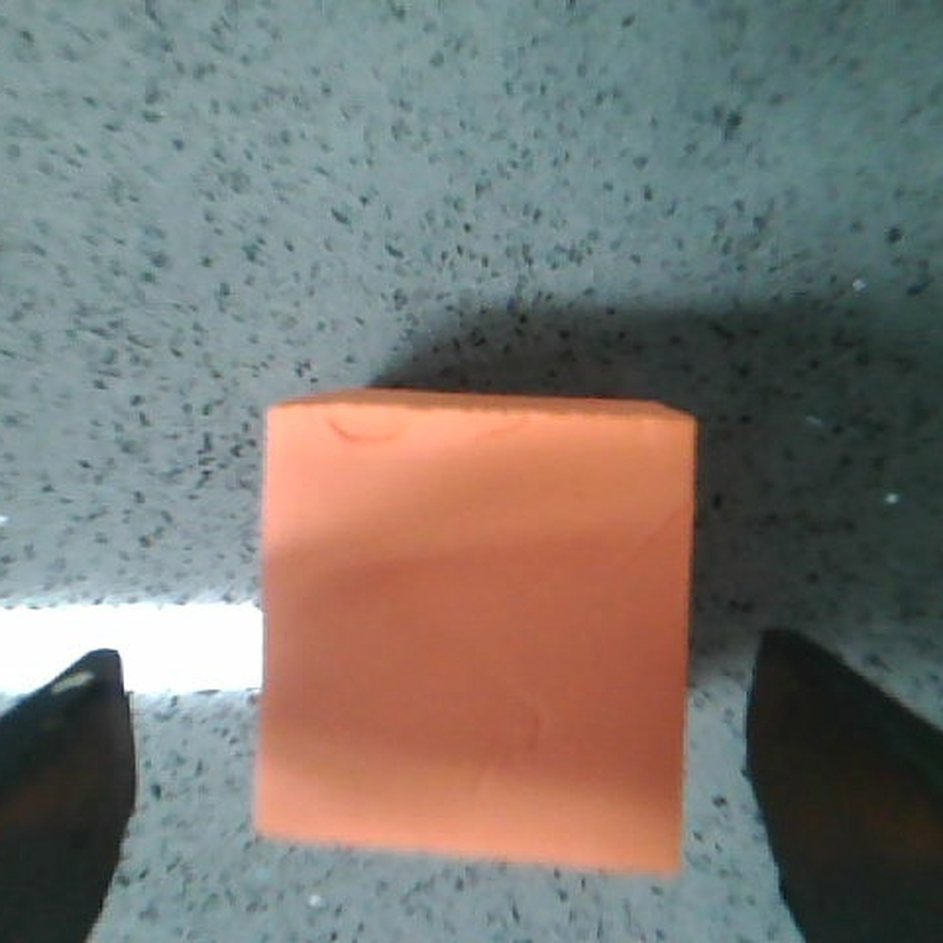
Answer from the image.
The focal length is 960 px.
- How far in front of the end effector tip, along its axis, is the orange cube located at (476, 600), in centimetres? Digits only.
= 2.1
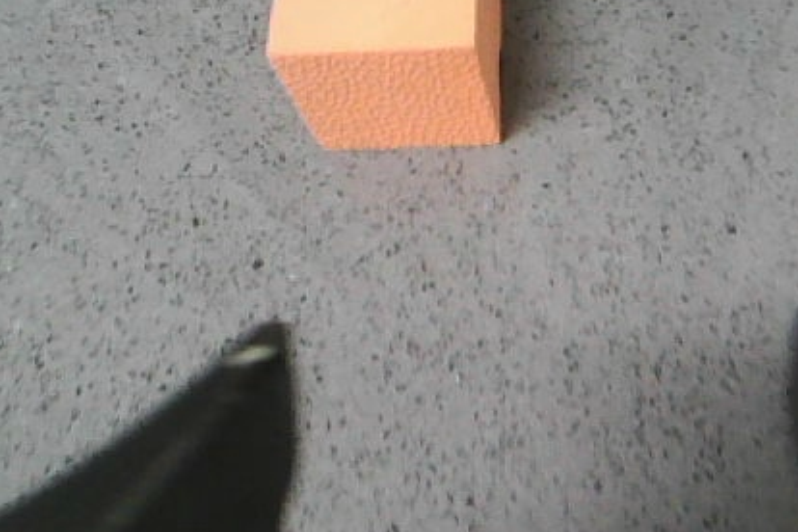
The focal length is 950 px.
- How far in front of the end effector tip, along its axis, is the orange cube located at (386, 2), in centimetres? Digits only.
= 17.1
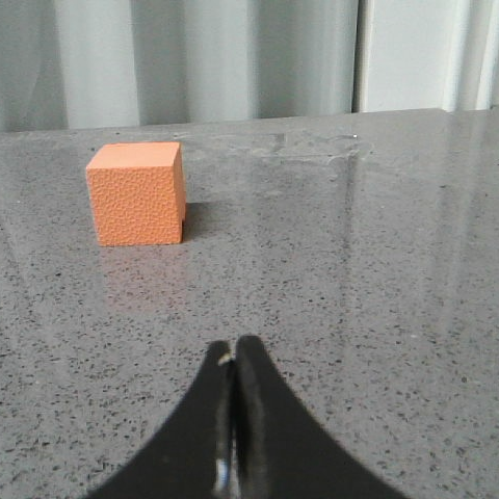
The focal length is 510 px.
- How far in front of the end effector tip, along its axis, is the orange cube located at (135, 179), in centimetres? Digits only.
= 24.4
